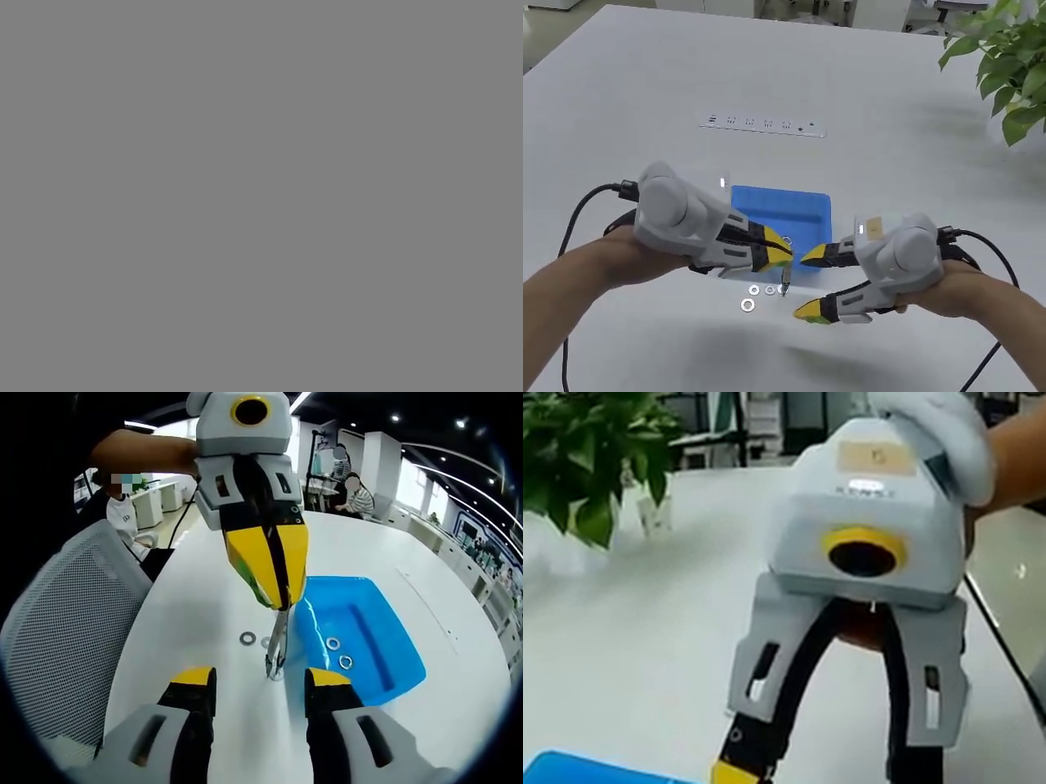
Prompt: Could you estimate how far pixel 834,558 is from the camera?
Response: Around 0.141 m.

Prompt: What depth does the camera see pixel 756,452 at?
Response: The camera is 6.138 m from pixel 756,452.

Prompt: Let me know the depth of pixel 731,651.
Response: Depth: 0.414 m.

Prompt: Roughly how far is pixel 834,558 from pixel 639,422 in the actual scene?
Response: My estimate is 0.541 m.

